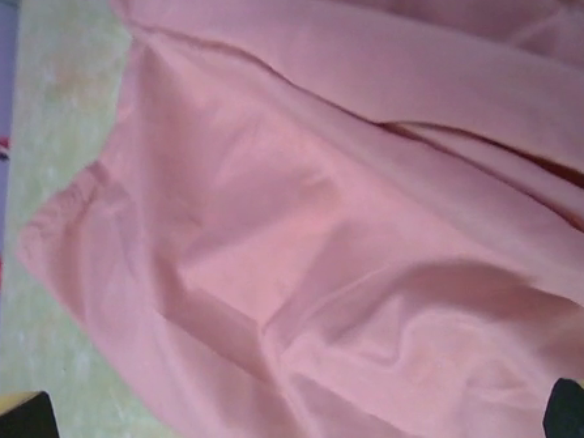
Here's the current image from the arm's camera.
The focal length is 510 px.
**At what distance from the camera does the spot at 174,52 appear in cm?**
36.3

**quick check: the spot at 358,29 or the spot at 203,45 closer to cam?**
spot at 358,29

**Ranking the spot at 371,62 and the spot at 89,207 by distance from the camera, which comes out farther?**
spot at 89,207

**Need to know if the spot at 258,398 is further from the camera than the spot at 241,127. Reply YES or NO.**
NO

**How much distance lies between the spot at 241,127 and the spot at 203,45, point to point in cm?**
7.2

